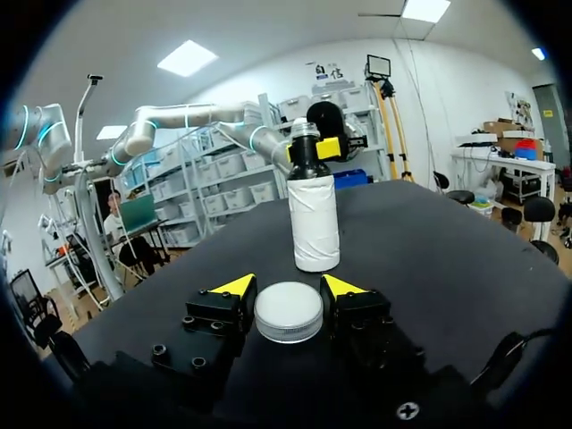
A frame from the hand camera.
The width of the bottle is 0.058 m.
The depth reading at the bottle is 0.220 m.
